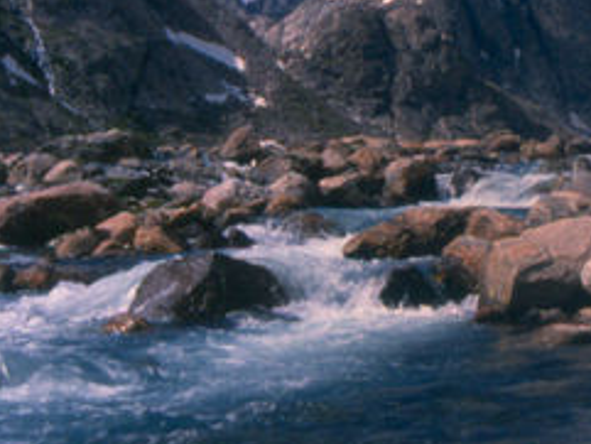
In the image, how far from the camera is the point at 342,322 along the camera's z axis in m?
24.1

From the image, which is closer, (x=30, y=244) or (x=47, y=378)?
(x=47, y=378)

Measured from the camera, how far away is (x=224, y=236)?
36224 millimetres

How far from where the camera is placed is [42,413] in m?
17.1

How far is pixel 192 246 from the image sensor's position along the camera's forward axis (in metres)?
35.4

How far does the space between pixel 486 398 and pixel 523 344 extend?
4203 millimetres

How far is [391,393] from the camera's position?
16539 millimetres

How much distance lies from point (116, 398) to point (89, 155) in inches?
2065

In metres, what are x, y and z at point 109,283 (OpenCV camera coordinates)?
(-5.53, 1.84, 27.64)

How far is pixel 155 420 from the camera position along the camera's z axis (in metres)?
16.0

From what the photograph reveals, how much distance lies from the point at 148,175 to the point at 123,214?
1781 centimetres

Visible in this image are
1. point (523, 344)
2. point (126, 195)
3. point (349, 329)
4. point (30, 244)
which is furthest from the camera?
point (126, 195)

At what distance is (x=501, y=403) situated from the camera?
15.0m

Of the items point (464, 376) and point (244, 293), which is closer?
point (464, 376)

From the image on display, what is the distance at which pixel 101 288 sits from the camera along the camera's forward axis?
27.3 m

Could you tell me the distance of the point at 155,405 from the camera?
1696 cm

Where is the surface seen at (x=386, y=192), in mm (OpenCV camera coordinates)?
(6010, -1921, 54085)

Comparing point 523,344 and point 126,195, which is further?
point 126,195

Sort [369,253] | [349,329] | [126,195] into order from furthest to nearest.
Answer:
1. [126,195]
2. [369,253]
3. [349,329]

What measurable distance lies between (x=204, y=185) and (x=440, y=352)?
36.4 metres

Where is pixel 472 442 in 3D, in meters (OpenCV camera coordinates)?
(2.80, 3.50, 12.95)

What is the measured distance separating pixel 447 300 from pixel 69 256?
16024mm

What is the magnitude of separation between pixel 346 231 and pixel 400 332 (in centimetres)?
1675
